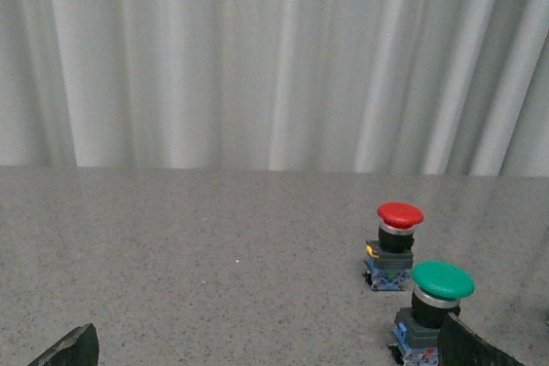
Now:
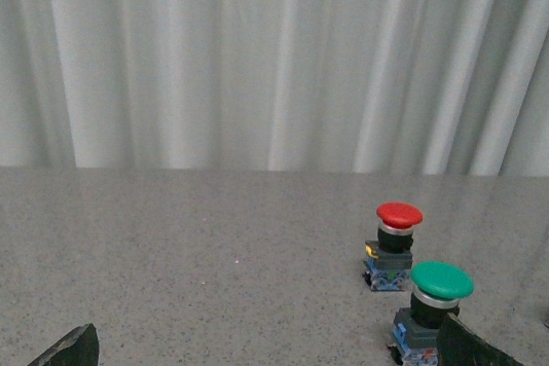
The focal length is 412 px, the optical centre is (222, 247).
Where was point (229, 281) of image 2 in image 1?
[230, 280]
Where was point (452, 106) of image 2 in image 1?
[453, 106]
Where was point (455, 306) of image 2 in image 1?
[456, 306]
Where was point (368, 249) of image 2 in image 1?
[369, 248]
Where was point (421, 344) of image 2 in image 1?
[421, 344]
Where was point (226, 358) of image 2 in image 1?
[227, 357]
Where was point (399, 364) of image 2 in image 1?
[400, 363]
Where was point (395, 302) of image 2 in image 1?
[395, 302]
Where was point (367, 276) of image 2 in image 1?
[368, 275]
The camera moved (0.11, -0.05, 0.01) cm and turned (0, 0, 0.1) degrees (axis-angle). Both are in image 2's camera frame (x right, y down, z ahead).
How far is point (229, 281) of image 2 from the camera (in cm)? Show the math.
Match in image 1: (230, 280)
Lens distortion: small
With the camera's turn undone = (230, 280) rotated by (0, 0, -0.1) degrees = (230, 280)
Parallax in x = 230 - 229 = 1 px, too small to triangulate
Estimated depth: about 39.9 cm
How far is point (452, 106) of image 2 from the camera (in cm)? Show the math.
Match in image 1: (453, 106)
Lens distortion: small
With the camera's turn undone = (453, 106) rotated by (0, 0, -0.1) degrees = (453, 106)
Parallax in x = 453 - 452 = 1 px, too small to triangulate
Estimated depth: about 62.2 cm
